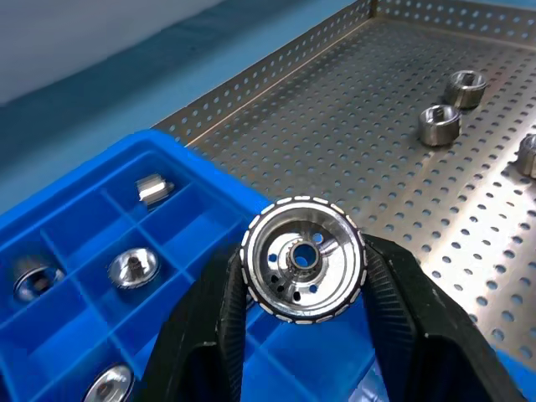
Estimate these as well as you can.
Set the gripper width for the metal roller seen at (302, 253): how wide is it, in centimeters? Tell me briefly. Edge to edge, the metal roller seen at (302, 253) spans 3.4 centimeters.
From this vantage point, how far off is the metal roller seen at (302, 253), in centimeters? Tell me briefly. The metal roller seen at (302, 253) is at a depth of 9.9 centimeters.
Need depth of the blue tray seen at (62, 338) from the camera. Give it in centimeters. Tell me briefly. Looking through the camera, the blue tray seen at (62, 338) is about 21.7 centimeters away.
